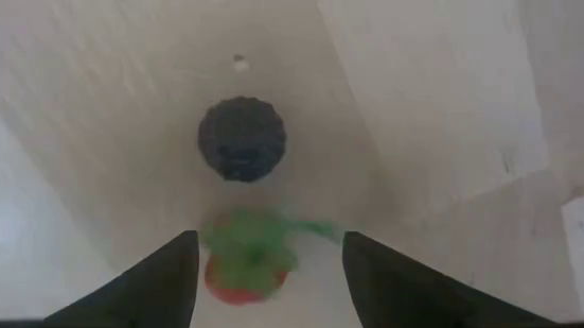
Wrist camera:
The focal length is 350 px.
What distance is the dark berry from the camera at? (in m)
0.097 m
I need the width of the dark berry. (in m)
0.025 m
